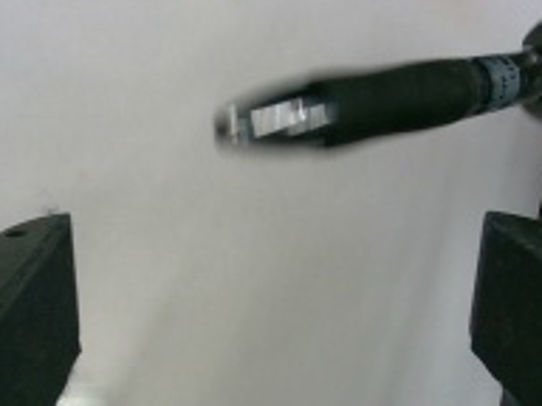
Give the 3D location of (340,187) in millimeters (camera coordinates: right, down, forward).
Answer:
(29, -7, 266)

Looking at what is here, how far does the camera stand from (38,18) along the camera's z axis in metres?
0.237

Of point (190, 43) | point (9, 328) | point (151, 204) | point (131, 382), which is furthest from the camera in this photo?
point (190, 43)

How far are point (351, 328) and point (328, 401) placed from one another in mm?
31

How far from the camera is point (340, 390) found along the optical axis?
0.223 metres

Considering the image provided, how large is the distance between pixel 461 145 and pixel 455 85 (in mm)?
217

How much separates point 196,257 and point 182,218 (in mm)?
16

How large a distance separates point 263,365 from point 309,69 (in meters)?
0.143

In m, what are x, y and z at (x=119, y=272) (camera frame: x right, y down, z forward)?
(-0.052, 0.024, 0.206)

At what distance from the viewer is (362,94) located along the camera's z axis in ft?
0.281

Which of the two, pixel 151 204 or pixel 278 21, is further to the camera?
pixel 278 21

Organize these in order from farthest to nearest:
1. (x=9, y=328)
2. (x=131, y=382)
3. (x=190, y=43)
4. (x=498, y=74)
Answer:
(x=190, y=43) → (x=131, y=382) → (x=498, y=74) → (x=9, y=328)

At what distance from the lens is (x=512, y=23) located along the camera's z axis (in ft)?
1.241

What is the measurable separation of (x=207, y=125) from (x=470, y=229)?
13.1 cm

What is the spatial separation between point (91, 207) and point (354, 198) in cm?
11.2

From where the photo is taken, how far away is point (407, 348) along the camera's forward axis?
24.3 centimetres

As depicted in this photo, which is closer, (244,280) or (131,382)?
(131,382)

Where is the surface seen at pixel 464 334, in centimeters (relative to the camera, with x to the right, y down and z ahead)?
(8.0, 5.5, 26.0)

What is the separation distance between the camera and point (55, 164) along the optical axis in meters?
0.213

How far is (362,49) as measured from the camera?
0.311 m

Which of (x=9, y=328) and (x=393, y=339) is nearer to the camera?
(x=9, y=328)

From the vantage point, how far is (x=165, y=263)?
0.706 ft

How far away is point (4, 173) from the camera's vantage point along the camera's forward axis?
0.204 m
